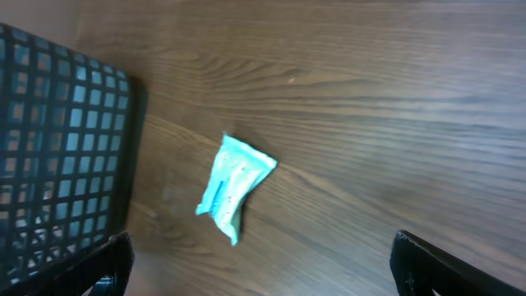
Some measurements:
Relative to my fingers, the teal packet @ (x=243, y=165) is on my left.
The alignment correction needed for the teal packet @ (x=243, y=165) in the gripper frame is 23 mm to the left and 89 mm down.
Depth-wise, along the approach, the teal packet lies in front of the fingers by 222 mm.
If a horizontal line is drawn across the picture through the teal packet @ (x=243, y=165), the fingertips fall below it.
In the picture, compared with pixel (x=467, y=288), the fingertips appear higher.
